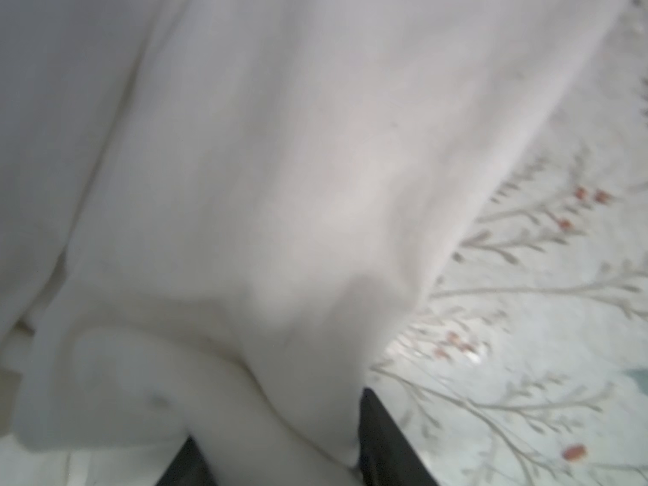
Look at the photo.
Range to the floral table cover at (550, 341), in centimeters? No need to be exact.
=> 10 centimeters
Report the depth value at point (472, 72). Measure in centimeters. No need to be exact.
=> 9 centimeters
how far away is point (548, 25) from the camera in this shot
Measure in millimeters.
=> 87 millimeters
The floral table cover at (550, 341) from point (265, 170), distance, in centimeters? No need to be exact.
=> 11 centimeters
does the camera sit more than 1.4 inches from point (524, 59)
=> yes
